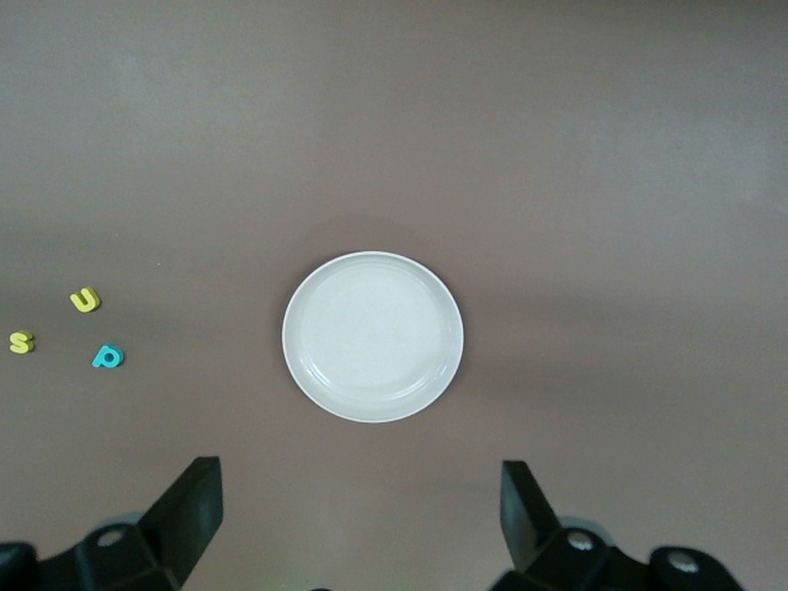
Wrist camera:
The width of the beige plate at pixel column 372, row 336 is 0.199 metres.
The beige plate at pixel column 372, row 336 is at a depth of 0.542 metres.
